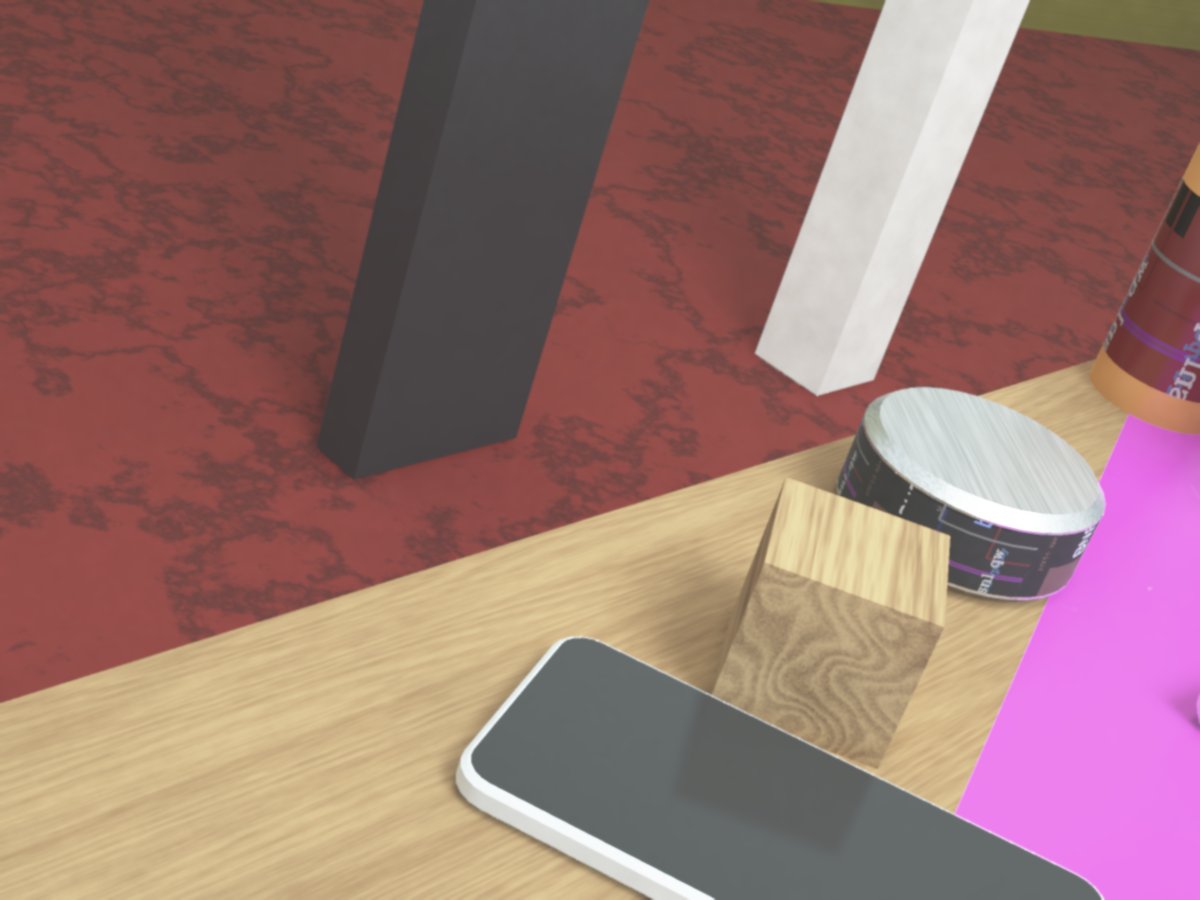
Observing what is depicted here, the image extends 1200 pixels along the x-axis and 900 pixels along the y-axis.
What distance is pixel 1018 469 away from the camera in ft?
1.931

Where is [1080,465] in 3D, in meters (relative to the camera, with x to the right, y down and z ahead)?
(0.163, 0.005, 0.605)

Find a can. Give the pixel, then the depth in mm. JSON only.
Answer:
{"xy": [978, 489], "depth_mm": 568}

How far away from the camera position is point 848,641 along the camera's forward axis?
0.470 m

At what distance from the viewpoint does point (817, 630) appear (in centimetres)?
47.1

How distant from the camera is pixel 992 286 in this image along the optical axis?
287.1 centimetres

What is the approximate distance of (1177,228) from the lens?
2.366 ft

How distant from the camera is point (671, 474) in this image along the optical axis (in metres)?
2.048

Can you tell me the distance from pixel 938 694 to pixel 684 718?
9.8 cm

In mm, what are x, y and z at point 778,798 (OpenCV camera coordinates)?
(45, 88, 449)

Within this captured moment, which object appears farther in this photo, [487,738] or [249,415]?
[249,415]

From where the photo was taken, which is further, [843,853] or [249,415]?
[249,415]

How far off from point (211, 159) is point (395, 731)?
2.097m

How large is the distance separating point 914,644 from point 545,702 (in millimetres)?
98

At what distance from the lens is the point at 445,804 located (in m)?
0.426

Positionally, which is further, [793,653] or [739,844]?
[793,653]

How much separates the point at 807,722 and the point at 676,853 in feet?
0.252

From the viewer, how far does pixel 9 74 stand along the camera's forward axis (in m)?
2.482
